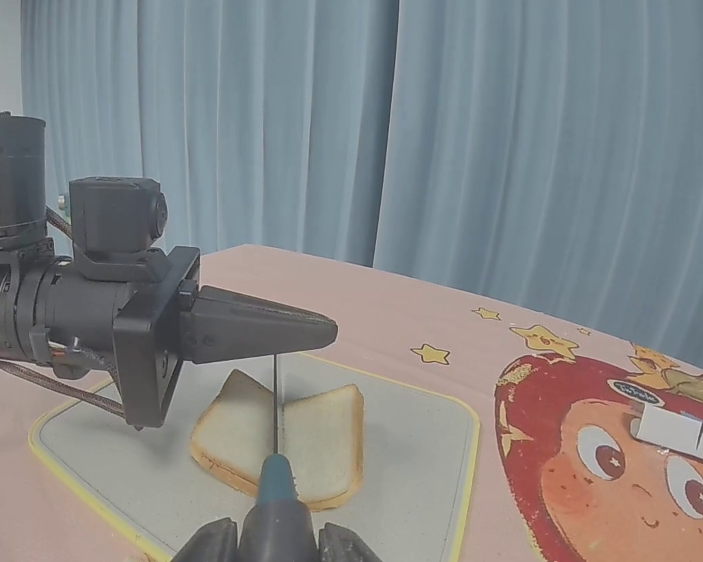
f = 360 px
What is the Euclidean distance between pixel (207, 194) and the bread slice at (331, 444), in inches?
56.7 in
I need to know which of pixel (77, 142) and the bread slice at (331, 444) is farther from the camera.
pixel (77, 142)
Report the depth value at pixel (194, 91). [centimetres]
129.8 cm
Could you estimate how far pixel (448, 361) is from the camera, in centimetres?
31.9 cm
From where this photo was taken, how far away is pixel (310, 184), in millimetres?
1156 mm
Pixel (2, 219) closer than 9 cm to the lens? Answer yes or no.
no
